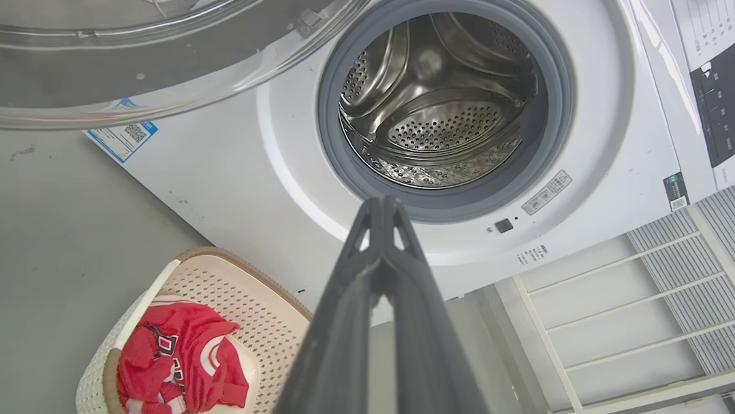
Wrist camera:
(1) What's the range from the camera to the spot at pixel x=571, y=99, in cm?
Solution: Around 40.8 cm.
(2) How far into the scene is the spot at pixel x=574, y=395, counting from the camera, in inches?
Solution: Close to 70.3 in.
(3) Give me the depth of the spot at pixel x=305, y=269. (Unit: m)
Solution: The spot at pixel x=305, y=269 sits about 0.640 m away.
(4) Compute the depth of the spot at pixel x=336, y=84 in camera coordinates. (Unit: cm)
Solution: Estimated at 44.2 cm.
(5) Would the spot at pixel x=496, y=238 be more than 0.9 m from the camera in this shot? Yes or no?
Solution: no
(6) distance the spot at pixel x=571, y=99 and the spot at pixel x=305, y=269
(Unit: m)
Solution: About 0.511 m.
